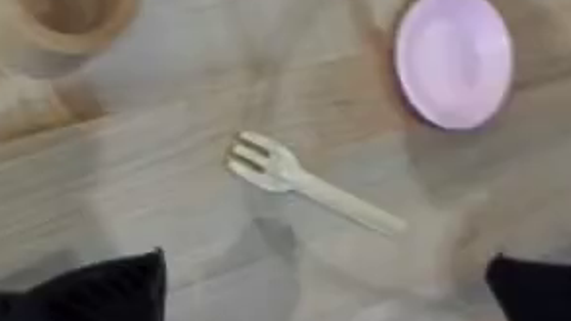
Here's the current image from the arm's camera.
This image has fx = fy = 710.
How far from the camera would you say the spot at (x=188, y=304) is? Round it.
14 in
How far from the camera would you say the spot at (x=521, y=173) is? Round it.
18 in
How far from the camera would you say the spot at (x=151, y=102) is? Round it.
14 in
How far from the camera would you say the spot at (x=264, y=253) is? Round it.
15 in
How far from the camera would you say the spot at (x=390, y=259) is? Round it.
16 in
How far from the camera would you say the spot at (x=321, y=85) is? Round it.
16 in
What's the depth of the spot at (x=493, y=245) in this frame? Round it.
18 in
